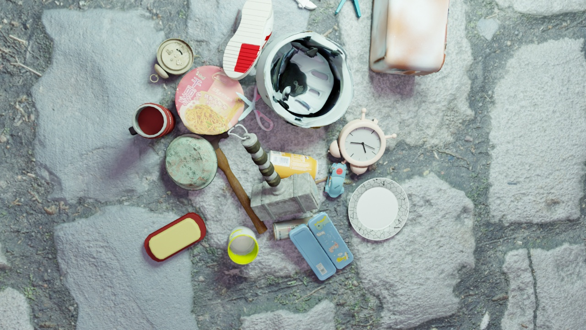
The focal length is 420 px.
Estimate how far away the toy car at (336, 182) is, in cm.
121.0
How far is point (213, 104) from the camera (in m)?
1.090
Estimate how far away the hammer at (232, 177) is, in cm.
118.5
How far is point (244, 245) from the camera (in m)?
1.125
